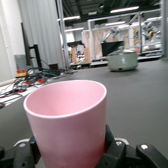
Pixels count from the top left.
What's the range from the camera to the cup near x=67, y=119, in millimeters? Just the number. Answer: 80
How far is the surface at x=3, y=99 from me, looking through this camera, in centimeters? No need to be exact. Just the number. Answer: 67
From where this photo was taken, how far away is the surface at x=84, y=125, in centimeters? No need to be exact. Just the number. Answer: 9
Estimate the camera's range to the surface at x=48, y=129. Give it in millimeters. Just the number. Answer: 84
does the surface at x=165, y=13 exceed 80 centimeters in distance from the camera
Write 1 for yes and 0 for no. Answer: 1
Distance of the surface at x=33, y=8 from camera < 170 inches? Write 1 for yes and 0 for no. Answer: 1
